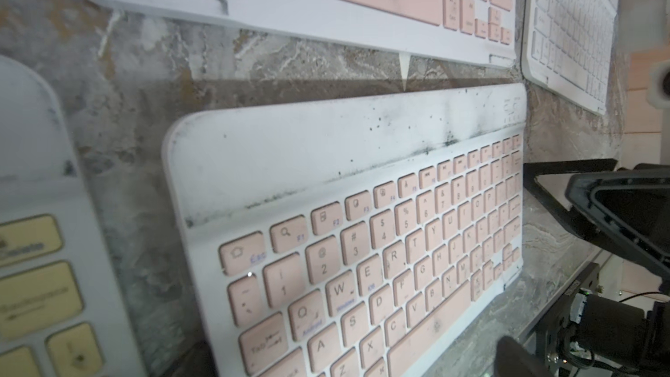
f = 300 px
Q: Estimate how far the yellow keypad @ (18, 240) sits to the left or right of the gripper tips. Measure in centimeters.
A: left 8.2 centimeters
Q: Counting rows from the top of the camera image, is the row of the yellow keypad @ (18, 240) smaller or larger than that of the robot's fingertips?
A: smaller
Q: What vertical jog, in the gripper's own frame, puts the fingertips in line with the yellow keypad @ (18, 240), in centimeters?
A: up 4.4 centimeters
